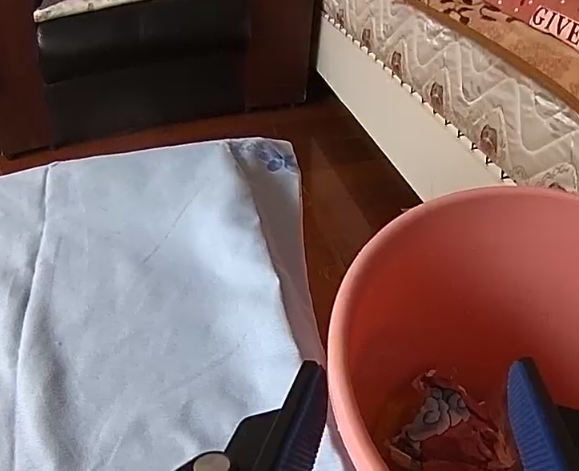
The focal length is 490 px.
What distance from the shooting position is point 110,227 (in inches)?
11.21

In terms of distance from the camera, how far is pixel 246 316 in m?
0.23

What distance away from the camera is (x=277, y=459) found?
8.4cm

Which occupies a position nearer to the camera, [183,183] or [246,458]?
[246,458]

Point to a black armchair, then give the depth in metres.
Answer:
(142, 46), 1.117 metres

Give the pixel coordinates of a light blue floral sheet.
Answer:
(24, 346)

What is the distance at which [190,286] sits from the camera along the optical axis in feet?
0.83

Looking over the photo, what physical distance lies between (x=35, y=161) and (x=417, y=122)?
100.2 cm

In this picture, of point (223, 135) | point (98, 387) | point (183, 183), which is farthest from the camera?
point (223, 135)

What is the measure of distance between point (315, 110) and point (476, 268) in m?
1.18

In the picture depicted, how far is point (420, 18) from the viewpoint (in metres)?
0.80

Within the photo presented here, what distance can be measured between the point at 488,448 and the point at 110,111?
1.20 meters

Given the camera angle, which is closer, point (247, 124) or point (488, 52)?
point (488, 52)

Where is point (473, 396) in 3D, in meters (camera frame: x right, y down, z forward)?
(0.132, 0.120, 0.333)

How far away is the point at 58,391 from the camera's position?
8.16 inches

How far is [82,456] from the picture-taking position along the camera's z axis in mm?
184

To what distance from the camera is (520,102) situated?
1.966 feet

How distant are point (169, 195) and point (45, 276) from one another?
0.09 m

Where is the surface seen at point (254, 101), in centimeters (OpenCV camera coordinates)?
(-10.8, -36.6, 133.7)
